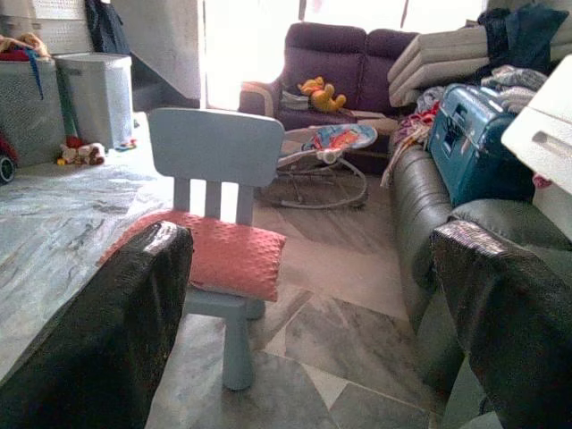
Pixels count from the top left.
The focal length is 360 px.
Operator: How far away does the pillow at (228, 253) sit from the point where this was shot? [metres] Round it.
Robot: 0.85 metres.
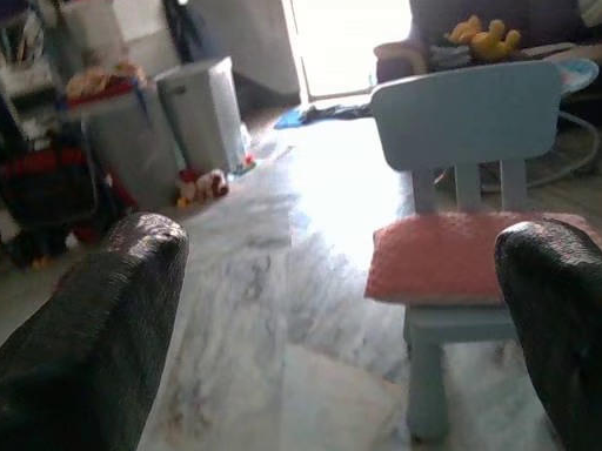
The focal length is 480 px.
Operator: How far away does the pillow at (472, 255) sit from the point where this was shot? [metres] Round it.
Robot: 0.83 metres.
